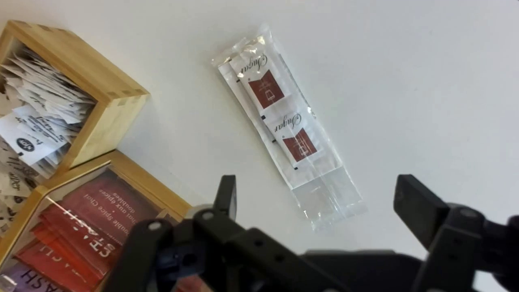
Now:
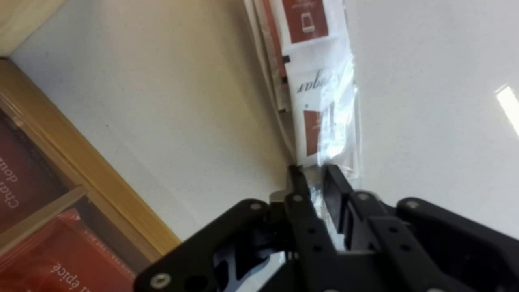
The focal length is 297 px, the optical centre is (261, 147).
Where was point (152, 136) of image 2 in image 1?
[196, 174]
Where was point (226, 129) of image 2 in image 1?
[235, 162]
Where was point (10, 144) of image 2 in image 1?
[126, 193]
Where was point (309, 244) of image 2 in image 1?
on the gripper
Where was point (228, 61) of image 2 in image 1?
[227, 124]
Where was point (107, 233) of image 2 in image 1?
hidden
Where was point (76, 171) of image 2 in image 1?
[160, 201]
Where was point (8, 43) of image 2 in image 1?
[115, 141]
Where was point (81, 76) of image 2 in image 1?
[152, 150]
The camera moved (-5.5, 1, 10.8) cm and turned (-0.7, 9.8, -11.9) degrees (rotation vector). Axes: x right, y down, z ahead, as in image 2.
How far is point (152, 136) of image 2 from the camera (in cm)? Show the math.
Same point in image 1: (196, 174)
Lens distortion: small
Corrected for the turn = (196, 174) rotated by (0.7, -9.8, 11.9) degrees = (136, 152)
Shift in x = 136 - 152 = -16 px
Pixels from centre = 136 - 261 = -125 px
Depth = (focal length * move right - pixels from centre * move ahead) / shift = (297 * (-5.5) - (-125) * 10.8) / (-16) = (-1633.5 - (-1350)) / (-16) = -283.5 / (-16) = 17.7 cm
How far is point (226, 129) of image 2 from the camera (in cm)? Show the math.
Same point in image 1: (235, 162)
Lens distortion: small
Corrected for the turn = (235, 162) rotated by (0.7, -9.8, 11.9) degrees = (181, 148)
Shift in x = 181 - 226 = -45 px
Pixels from centre = 181 - 261 = -80 px
Depth = (focal length * move right - pixels from centre * move ahead) / shift = (297 * (-5.5) - (-80) * 10.8) / (-45) = (-1633.5 - (-864)) / (-45) = -769.5 / (-45) = 17.1 cm
